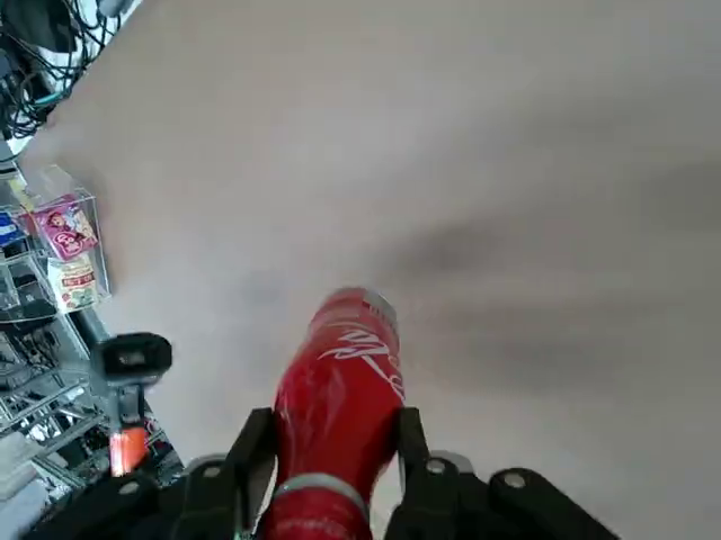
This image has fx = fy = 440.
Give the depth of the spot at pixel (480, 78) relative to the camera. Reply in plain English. The distance between the lens and the spot at pixel (480, 78) is 41.0 centimeters.
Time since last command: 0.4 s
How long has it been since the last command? It has been 0.4 s since the last command.
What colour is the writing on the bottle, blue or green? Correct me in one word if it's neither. White
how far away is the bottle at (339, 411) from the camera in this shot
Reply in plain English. In camera coordinates, the bottle at (339, 411) has a depth of 14.0 centimeters.
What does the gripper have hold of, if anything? The gripper is holding a red bottle.
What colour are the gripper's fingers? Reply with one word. Black
